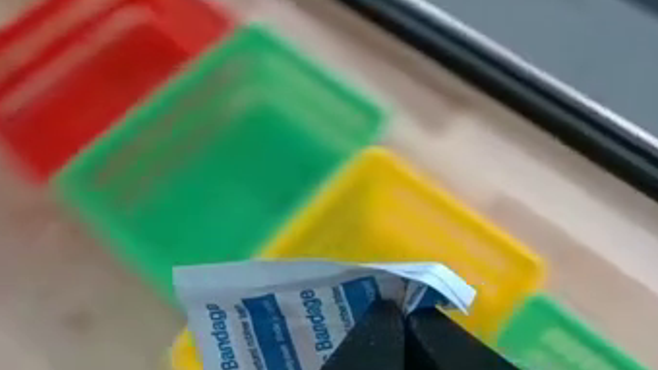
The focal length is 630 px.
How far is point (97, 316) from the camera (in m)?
0.361
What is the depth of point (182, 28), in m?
0.438
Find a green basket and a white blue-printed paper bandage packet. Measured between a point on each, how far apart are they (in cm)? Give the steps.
Green basket: pixel (200, 173), depth ≈ 39.8 cm
White blue-printed paper bandage packet: pixel (273, 310), depth ≈ 12.4 cm
Difference in the image plane ≈ 9.7 cm
Depth difference = 39.8 - 12.4 = 27.4 cm
Straight-line distance = sqrt(difference in the image plane^2 + depth difference^2) = sqrt(9.7^2 + 27.4^2) = 29.1 cm
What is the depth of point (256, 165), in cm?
40.1
